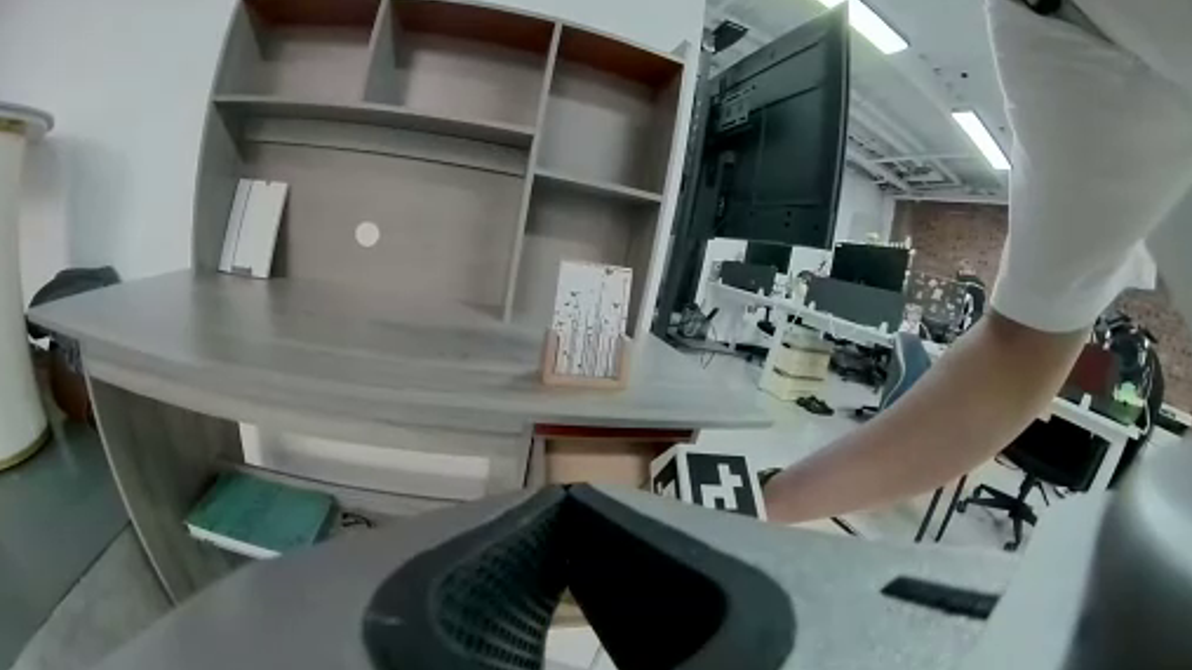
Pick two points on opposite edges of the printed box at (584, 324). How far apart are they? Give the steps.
Physical size ≈ 9.0 cm
Edge pixels: (551, 321), (624, 328)
Size in the image = √((624 - 551)² + (328 - 321)²) = 73 px
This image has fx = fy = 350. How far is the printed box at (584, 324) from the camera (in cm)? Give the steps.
Depth = focal length · physical size / size in the image = 350 · 9.0 / 73 = 43.2 cm
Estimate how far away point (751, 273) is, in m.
3.084
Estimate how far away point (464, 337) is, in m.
0.504
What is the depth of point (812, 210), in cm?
78.7
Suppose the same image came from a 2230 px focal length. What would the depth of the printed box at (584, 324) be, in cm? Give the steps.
Depth = focal length · physical size / size in the image = 2230 · 9.0 / 73 = 274.9 cm
